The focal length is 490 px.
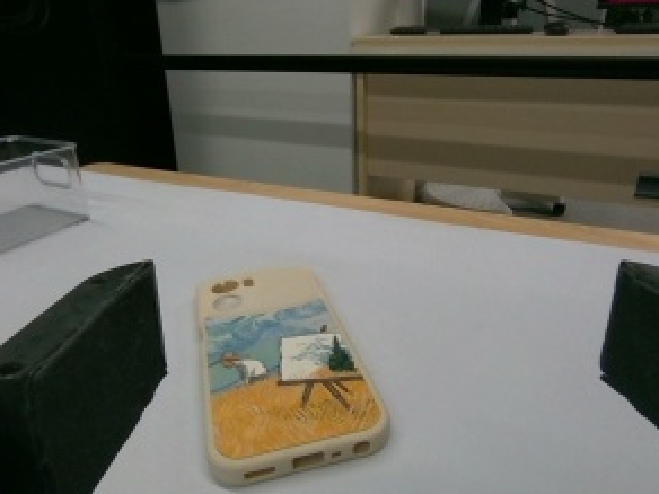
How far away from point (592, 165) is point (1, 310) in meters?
1.390

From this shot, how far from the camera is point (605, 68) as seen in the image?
0.947 m

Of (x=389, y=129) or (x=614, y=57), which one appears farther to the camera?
(x=389, y=129)

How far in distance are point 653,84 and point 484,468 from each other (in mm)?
1298

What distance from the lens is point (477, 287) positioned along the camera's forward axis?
13.32 inches

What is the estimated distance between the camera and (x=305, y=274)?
34.7 centimetres

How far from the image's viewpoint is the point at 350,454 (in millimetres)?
209

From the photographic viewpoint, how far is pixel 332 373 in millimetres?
245

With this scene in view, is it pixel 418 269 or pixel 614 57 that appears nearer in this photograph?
pixel 418 269

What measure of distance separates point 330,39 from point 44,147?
3.843 feet

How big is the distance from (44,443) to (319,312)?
0.238 m

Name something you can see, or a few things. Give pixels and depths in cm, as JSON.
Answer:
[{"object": "phone case", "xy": [285, 375], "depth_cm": 24.3}]

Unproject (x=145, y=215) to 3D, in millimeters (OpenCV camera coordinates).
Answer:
(-182, -31, 489)

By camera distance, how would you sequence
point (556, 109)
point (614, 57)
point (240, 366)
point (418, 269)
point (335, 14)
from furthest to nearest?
point (335, 14)
point (556, 109)
point (614, 57)
point (418, 269)
point (240, 366)

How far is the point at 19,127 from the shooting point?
1.106 m

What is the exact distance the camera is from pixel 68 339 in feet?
0.222

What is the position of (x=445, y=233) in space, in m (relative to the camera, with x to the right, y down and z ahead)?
(0.101, -0.012, 0.424)

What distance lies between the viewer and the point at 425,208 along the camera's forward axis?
53.7 centimetres
